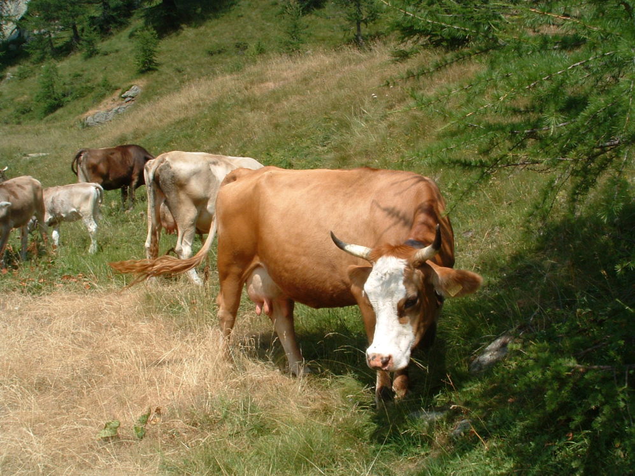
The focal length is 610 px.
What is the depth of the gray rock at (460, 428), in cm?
428.5
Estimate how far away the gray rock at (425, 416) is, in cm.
457.4
